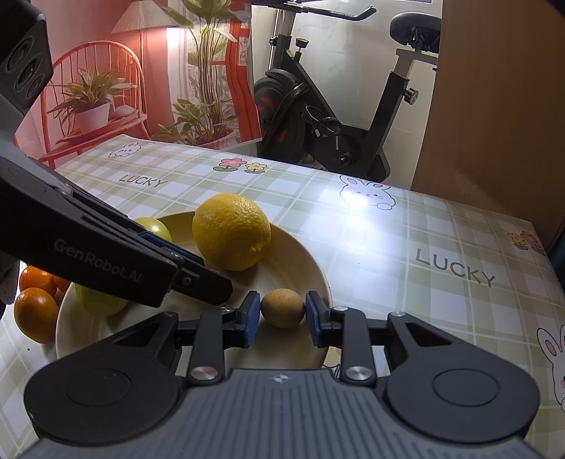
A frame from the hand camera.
Operator: I need to know which of pixel (453,168) and pixel (112,43) is farther from the camera.
Robot: pixel (112,43)
Operator: Estimate the camera's range to pixel (345,112).
Robot: 116.3 centimetres
Operator: I'd like the distance from the camera to pixel (237,218).
Robot: 17.3 centimetres
Operator: How far does the camera sit from pixel (208,93)?
Robot: 97.7 centimetres
Operator: Which one is closer up, pixel (392,281) or pixel (459,126)?
Robot: pixel (392,281)
